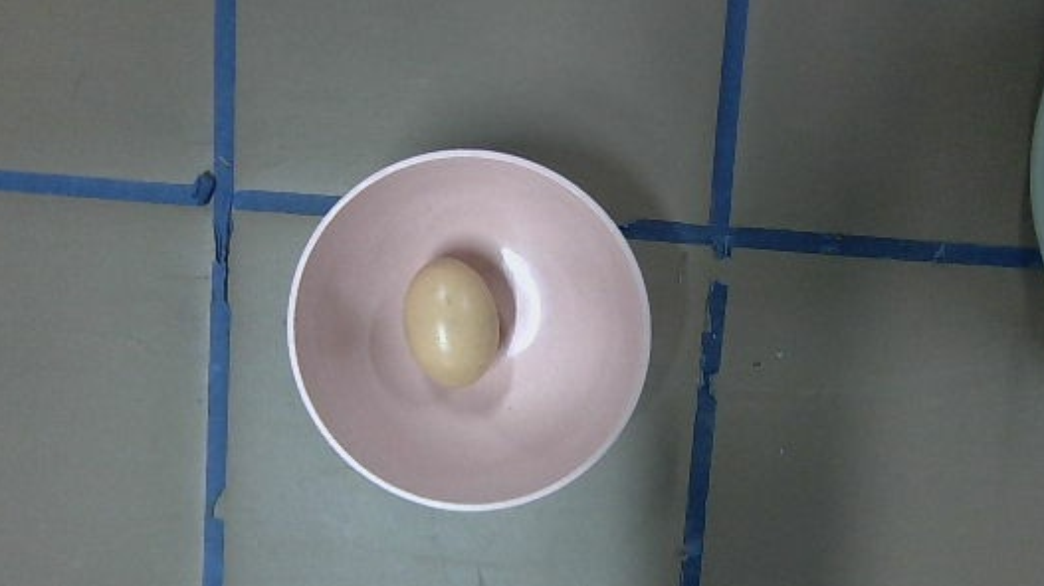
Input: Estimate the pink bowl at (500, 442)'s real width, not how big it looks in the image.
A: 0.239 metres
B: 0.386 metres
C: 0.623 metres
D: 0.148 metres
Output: D
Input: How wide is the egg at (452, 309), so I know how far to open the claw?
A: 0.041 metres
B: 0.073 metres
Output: A
